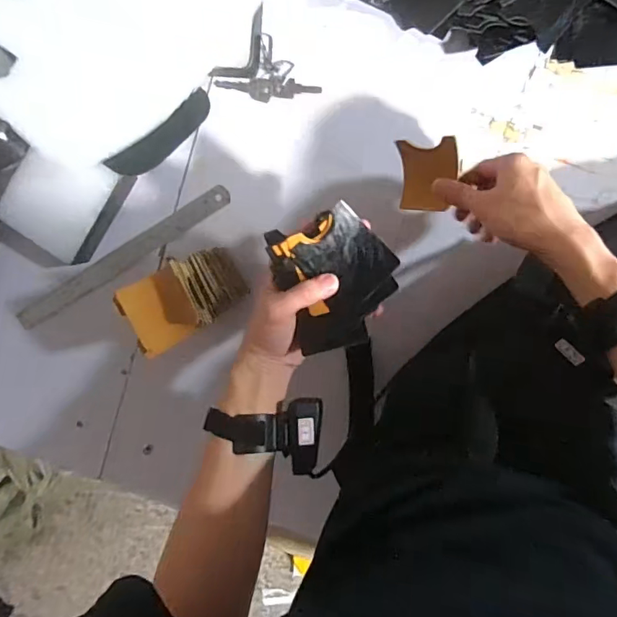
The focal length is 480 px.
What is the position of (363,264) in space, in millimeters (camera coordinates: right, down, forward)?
(54, -45, 448)

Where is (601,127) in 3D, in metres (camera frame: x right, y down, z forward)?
(0.331, -0.205, 0.495)

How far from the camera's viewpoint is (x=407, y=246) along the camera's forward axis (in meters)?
0.559

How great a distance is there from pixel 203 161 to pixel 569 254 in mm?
422

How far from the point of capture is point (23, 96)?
20.14 inches

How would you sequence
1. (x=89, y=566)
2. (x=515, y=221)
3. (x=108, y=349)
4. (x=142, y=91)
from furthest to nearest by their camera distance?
(x=89, y=566), (x=108, y=349), (x=142, y=91), (x=515, y=221)

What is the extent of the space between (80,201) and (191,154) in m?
0.136

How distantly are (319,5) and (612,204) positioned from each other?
40.4 cm

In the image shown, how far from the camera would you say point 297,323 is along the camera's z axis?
469 millimetres

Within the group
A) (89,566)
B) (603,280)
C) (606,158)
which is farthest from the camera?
(89,566)

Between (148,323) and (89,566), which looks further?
(89,566)

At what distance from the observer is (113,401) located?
2.179 ft

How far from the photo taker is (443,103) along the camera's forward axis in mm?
516

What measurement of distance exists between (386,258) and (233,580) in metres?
0.313

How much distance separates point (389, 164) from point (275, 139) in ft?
0.455

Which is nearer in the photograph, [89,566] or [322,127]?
[322,127]

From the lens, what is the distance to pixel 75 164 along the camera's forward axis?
1.789 feet

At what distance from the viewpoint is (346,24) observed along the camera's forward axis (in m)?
0.519

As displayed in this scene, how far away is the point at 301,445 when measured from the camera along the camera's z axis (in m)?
0.473

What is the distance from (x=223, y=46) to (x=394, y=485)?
1.634ft

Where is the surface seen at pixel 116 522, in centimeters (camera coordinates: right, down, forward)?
(-62.9, 70.3, 170.3)

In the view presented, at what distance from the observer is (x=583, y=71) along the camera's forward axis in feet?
1.588
